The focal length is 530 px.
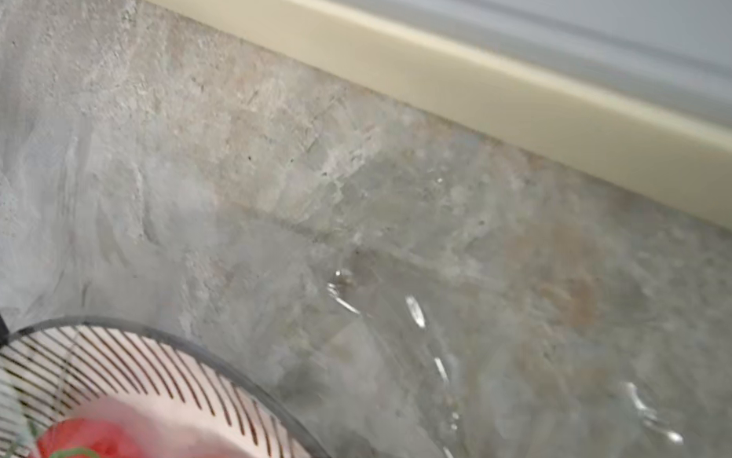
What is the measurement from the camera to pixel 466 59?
0.086 meters

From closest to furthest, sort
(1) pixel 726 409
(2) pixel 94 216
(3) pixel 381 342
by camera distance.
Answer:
(1) pixel 726 409
(3) pixel 381 342
(2) pixel 94 216

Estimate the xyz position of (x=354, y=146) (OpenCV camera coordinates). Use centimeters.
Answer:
(-0.4, -2.1, 15.0)

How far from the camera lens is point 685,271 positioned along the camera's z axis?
123 millimetres

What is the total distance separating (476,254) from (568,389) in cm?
3.5

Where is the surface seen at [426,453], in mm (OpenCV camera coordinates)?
(15, 54, 136)

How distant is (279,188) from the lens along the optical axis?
157 mm

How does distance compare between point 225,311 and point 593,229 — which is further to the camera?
point 225,311

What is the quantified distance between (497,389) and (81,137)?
0.164 meters

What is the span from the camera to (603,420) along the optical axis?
0.125 m

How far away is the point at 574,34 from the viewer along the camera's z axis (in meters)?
0.078

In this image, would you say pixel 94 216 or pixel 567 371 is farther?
pixel 94 216

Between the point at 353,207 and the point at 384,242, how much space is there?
0.042ft

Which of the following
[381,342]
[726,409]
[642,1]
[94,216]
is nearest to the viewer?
[642,1]

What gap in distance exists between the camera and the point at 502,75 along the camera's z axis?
85mm

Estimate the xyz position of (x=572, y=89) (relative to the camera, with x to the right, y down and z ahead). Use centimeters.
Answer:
(2.7, -1.7, 8.0)

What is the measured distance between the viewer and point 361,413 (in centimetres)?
14.3

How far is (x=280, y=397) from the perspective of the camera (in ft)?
0.496

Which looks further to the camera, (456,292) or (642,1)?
(456,292)

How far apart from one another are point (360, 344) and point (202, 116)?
0.279 feet

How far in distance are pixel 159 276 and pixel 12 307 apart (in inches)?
3.20

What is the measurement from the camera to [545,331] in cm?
13.1

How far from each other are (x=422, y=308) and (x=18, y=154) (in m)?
0.174
